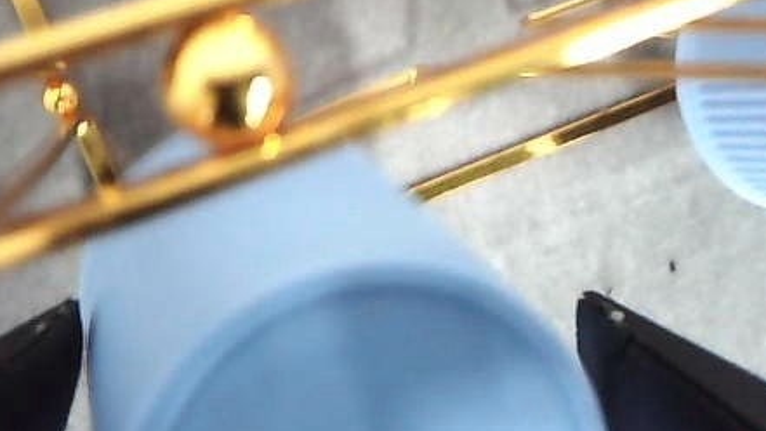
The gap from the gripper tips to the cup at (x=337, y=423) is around 3.8 centimeters.
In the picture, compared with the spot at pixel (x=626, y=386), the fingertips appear higher.
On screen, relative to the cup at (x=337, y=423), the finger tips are higher.
